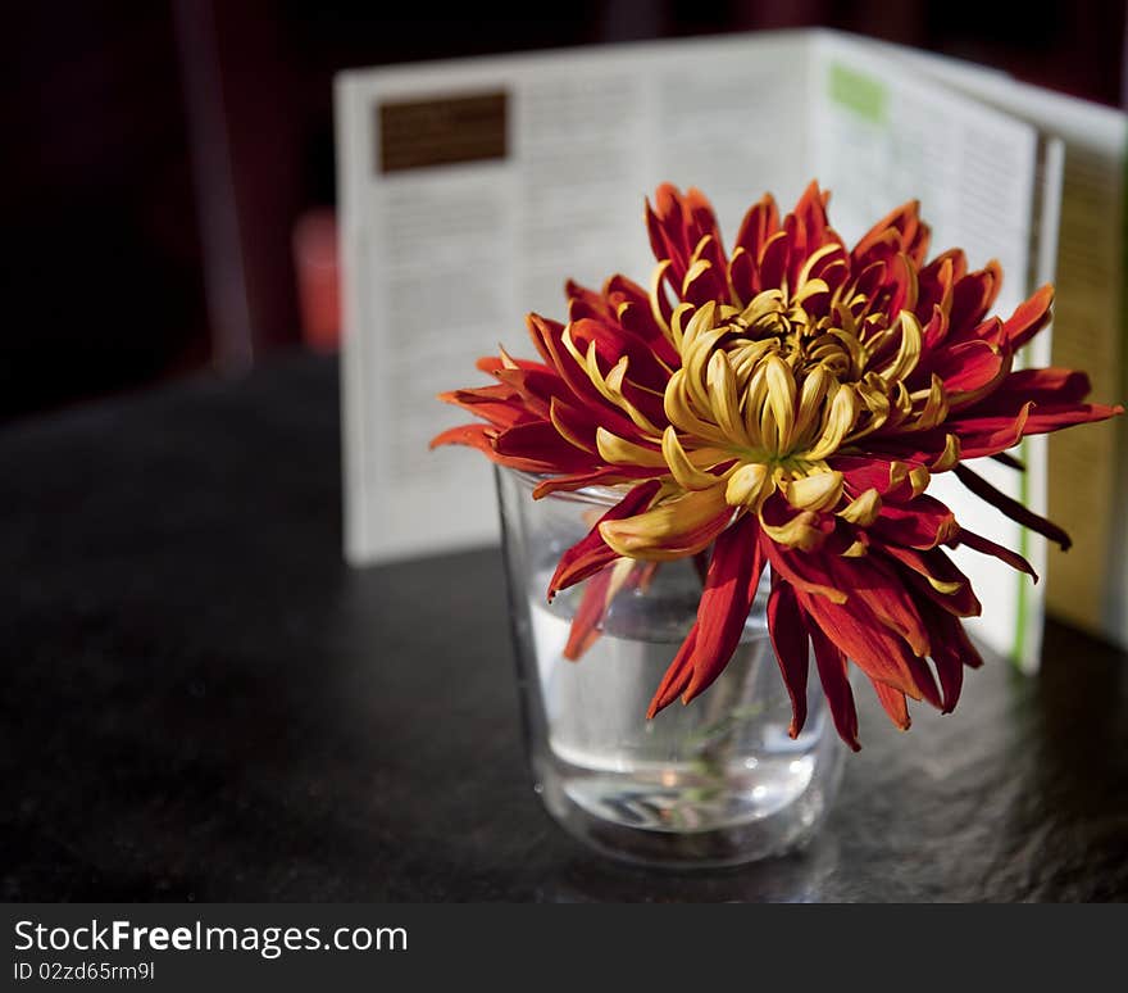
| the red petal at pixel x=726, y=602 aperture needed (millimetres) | 10 |
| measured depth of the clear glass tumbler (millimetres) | 551 |
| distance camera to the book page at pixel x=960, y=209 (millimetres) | 640 |
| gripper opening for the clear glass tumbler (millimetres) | 70 |
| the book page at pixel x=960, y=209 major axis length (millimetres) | 169 |
